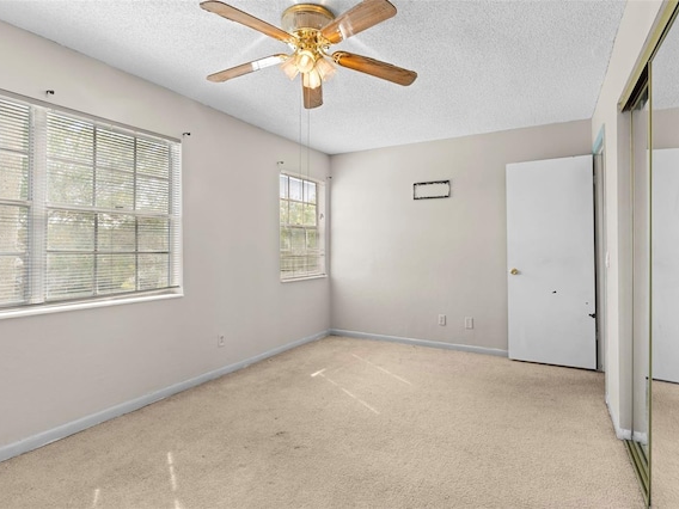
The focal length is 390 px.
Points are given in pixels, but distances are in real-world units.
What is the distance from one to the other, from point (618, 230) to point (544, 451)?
1397 mm

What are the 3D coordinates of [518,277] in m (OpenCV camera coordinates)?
(1.91, 0.25, 4.12)

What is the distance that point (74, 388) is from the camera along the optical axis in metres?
2.64

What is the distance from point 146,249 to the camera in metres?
3.17

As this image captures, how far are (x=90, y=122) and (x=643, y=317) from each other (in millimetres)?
3600

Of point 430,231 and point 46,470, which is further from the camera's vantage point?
point 430,231

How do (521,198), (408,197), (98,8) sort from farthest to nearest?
(408,197)
(521,198)
(98,8)

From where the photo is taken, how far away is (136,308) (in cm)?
302

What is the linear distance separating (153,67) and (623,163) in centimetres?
316

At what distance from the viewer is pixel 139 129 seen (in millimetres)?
3053

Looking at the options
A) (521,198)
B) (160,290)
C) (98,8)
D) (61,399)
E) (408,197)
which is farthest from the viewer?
(408,197)

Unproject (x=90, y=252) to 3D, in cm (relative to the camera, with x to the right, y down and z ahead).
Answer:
(-172, -1, 278)

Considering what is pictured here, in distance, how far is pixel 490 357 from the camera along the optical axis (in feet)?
14.0

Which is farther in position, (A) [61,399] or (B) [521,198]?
(B) [521,198]

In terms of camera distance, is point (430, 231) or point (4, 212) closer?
point (4, 212)

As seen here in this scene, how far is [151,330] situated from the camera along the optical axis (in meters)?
3.12

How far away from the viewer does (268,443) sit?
2.44 m

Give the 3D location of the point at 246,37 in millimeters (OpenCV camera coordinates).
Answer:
(-563, -1324, 2419)

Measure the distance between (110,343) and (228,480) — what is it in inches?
55.6

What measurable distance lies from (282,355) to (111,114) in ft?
9.21

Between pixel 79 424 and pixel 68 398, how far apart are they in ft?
0.65

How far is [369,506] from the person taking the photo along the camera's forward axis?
6.05ft

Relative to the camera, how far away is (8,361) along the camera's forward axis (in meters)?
2.34
